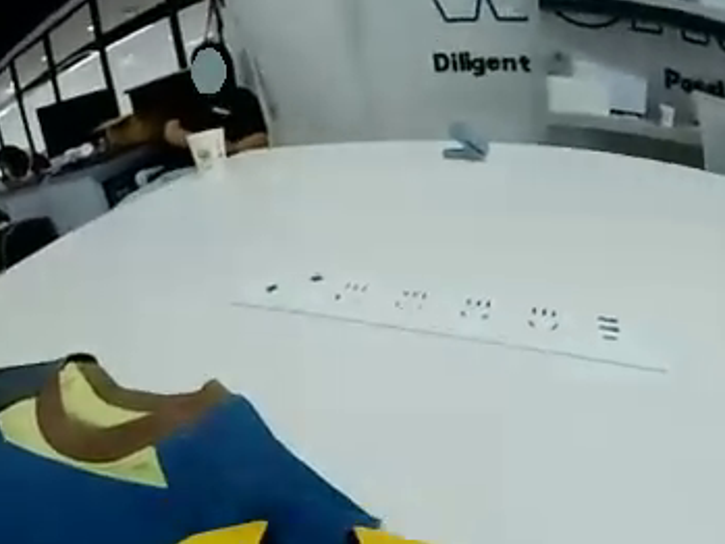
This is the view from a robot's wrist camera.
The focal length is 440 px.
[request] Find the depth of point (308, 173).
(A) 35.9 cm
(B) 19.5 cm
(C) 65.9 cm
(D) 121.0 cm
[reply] (C)
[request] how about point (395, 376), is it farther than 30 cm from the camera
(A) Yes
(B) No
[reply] (B)
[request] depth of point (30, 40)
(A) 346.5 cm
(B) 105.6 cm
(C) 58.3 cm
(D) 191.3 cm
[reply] (A)
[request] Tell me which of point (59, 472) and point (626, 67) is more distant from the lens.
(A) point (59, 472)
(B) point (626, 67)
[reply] (B)
